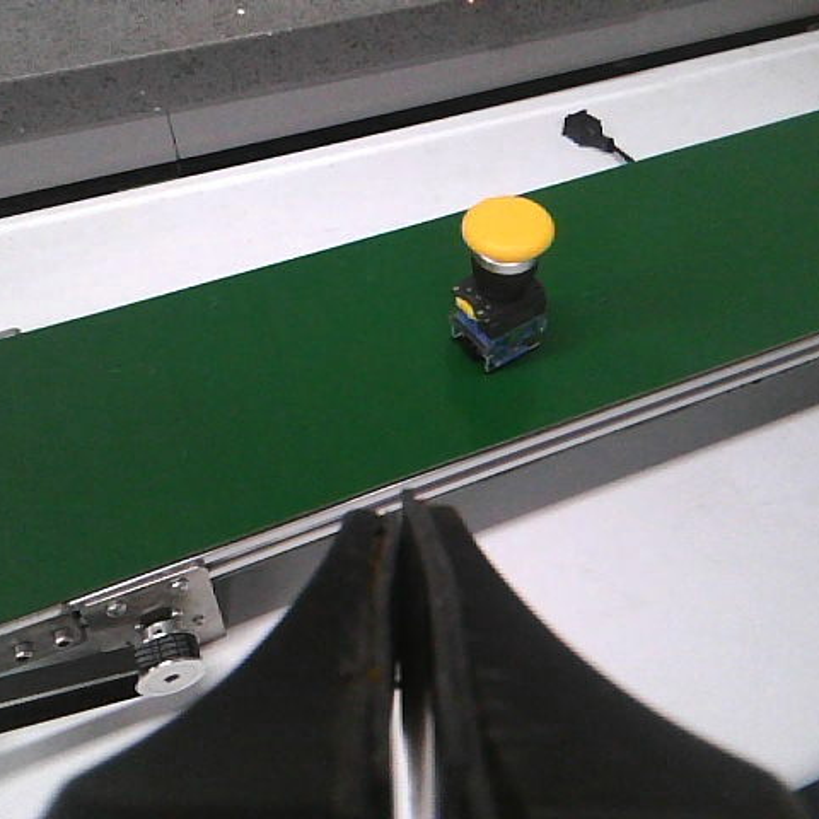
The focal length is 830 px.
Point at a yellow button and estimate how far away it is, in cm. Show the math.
Position in the image: (505, 229)
Opposite edges: (463, 229), (553, 229)
Size in pixels = 553 − 463 = 90 px
Real size ≈ 3.6 cm
Distance = focal length × real size / size in pixels = 830 × 3.6 / 90 = 33.2 cm
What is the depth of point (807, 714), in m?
0.356
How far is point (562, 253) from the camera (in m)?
0.441
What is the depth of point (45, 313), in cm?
51.1
